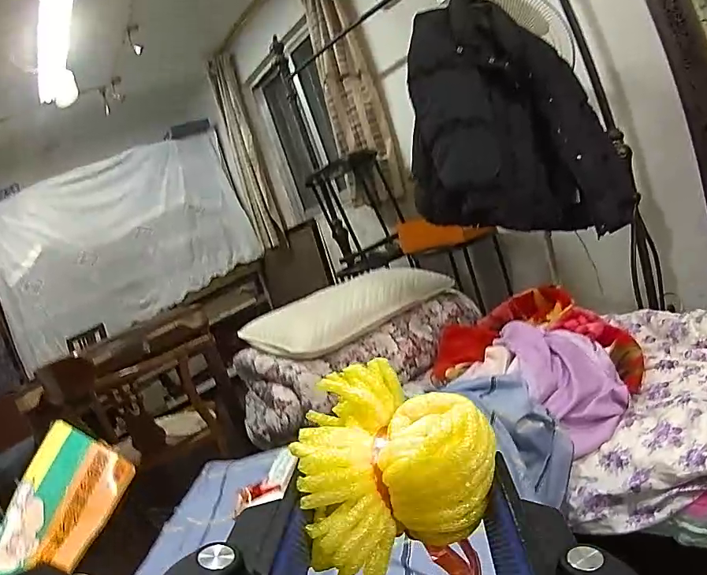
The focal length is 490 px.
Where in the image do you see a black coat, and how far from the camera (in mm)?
(504,123), 1108 mm

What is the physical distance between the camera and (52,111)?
274.3cm

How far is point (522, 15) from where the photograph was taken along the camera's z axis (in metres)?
1.201

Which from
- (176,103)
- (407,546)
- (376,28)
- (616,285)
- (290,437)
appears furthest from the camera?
(176,103)

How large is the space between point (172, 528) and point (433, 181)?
94.8cm

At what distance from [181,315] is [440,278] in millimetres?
1118

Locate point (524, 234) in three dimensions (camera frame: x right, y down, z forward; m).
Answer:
(0.675, -0.221, 1.850)

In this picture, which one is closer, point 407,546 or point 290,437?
point 407,546

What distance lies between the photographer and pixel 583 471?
0.691 meters

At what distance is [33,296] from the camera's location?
2.785m

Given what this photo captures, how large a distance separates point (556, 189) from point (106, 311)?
2.958 metres

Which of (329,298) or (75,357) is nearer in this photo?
(75,357)

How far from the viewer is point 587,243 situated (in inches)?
61.70

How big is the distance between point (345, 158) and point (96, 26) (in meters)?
1.647

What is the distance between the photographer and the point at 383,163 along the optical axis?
2.279 meters

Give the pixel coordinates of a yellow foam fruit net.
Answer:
(401, 478)

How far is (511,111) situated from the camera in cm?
113.8

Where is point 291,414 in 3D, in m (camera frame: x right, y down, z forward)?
(-0.179, 0.352, 1.326)

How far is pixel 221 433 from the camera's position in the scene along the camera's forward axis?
1384 millimetres
